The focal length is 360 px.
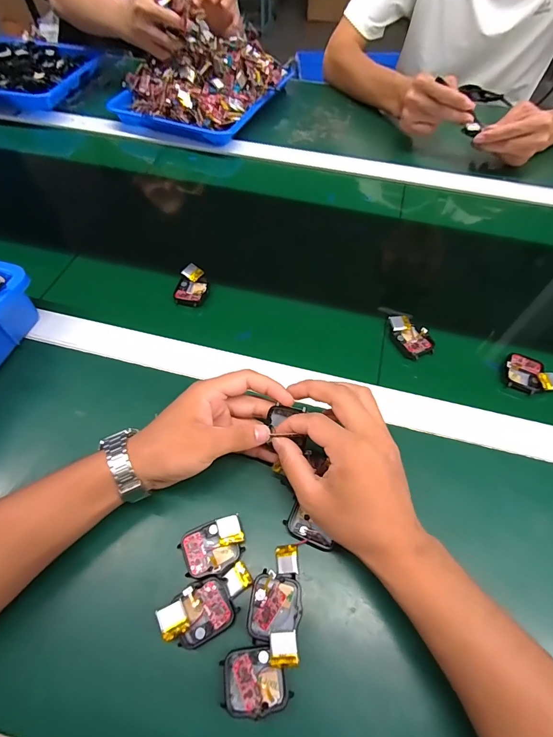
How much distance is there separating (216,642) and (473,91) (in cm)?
103.7

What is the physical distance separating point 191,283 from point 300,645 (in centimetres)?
38.9

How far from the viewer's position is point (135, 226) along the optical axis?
190.4 centimetres

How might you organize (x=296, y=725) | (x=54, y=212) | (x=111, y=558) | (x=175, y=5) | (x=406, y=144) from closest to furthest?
(x=296, y=725) < (x=111, y=558) < (x=175, y=5) < (x=406, y=144) < (x=54, y=212)

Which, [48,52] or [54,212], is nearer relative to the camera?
[48,52]

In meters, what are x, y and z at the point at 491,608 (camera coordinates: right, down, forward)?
(0.140, 0.157, 0.228)

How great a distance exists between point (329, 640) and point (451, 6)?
1.013 meters

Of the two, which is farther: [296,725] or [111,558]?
[111,558]

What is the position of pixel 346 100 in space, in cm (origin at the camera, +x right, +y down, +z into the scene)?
(14.1, -53.4, 76.7)

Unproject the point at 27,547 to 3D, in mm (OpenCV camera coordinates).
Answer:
(-172, 124, 241)

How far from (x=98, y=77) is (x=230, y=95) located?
30.3 cm

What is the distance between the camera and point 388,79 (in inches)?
26.01

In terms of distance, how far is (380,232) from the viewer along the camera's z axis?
3.407 ft

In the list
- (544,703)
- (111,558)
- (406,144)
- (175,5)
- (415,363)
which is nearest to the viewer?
(544,703)

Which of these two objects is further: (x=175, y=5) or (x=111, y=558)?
(x=175, y=5)

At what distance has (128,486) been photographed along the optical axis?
269 millimetres

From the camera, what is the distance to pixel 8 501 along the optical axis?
0.826 feet

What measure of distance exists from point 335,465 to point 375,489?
3.1cm

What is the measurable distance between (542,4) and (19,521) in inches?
42.02

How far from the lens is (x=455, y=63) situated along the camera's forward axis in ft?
2.505

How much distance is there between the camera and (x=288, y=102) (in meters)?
0.791

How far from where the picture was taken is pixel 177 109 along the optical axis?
0.616 meters

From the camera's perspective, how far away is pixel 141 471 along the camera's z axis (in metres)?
0.268
